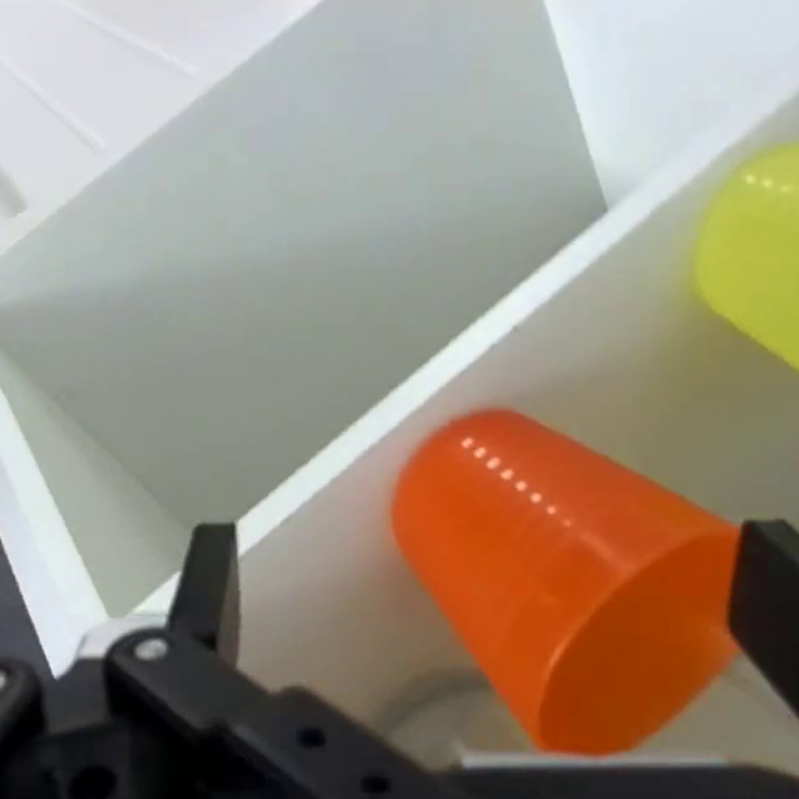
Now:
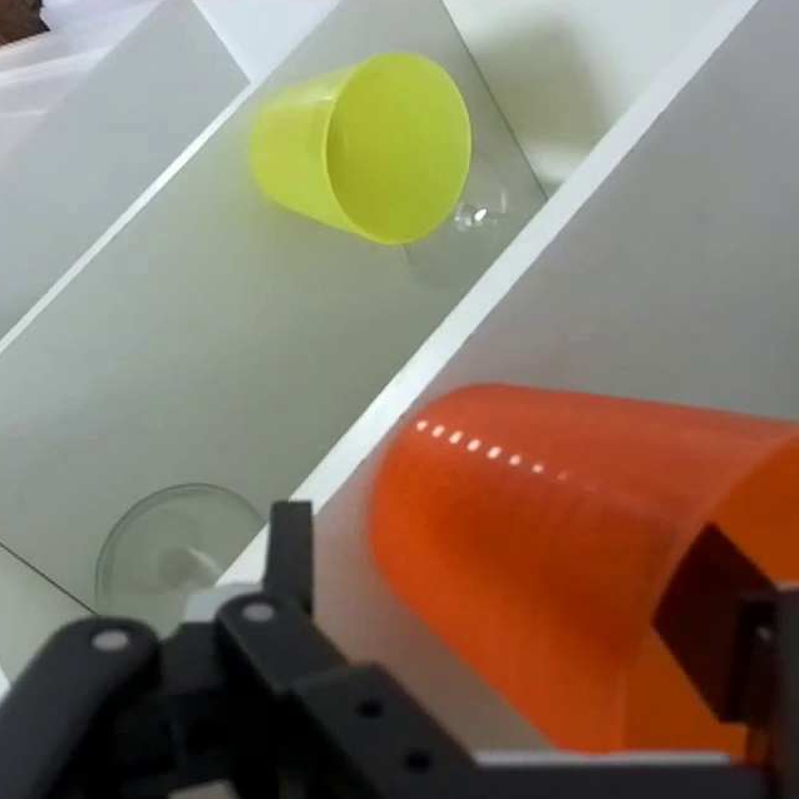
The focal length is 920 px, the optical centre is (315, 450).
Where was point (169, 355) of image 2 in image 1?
hidden
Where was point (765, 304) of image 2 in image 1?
out of view
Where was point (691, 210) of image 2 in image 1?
out of view
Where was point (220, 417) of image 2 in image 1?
hidden
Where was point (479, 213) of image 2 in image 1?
out of view
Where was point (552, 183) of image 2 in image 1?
out of view
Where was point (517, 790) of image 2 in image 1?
on the gripper
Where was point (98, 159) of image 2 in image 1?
[347, 97]
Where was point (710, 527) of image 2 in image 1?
on the gripper
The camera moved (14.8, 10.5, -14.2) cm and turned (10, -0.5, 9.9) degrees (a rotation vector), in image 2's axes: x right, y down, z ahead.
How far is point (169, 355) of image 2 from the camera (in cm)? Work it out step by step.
In image 1: hidden, so can't triangulate
Depth ≈ 44.2 cm
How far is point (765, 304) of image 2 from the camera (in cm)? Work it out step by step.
In image 1: out of view, so can't triangulate
Depth ≈ 27.7 cm
